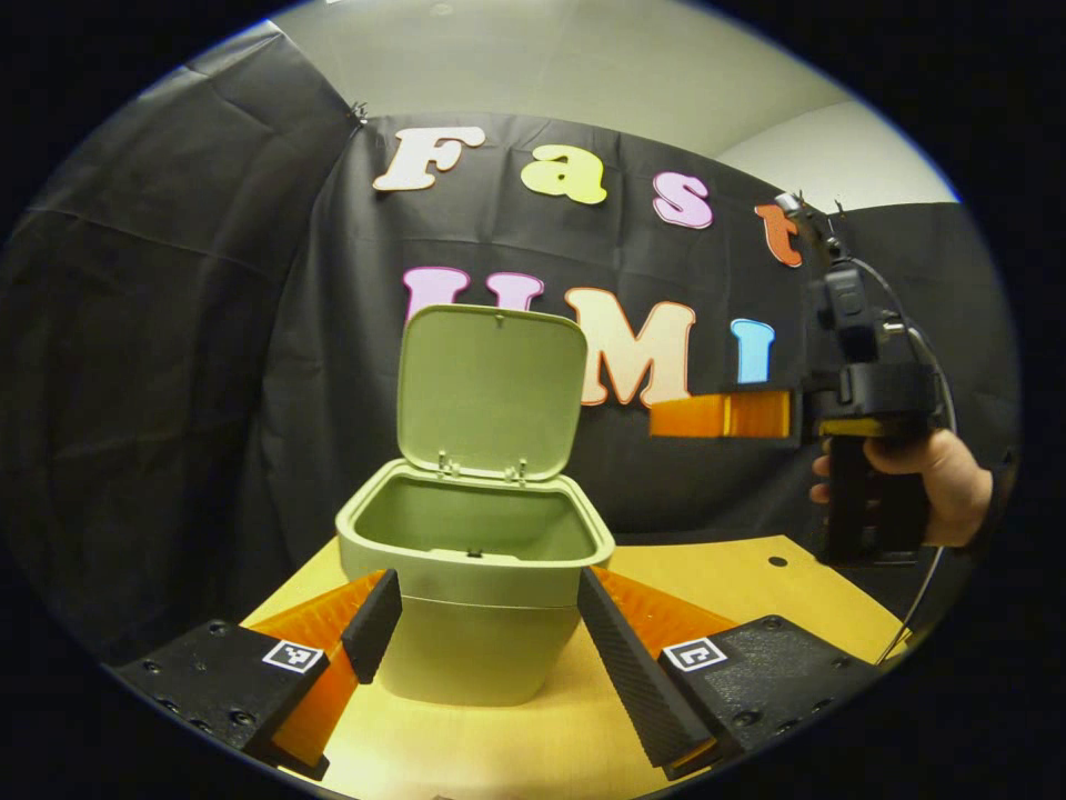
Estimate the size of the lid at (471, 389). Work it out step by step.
Real size ≈ 18.1 cm
Opposite edges: (398, 381), (579, 402)
Size in pixels = √((579 − 398)² + (402 − 381)²) = 182 px
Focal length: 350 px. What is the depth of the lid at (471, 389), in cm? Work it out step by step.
Distance from the camera = focal length × real size ÷ size in pixels = 350 × 18.1 ÷ 182 = 34.8 cm
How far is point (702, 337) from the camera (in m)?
0.716
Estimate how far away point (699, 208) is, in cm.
68.4
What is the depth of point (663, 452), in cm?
74.2
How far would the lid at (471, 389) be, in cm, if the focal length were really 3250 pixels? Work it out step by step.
Distance from the camera = focal length × real size ÷ size in pixels = 3250 × 18.1 ÷ 182 = 323.2 cm
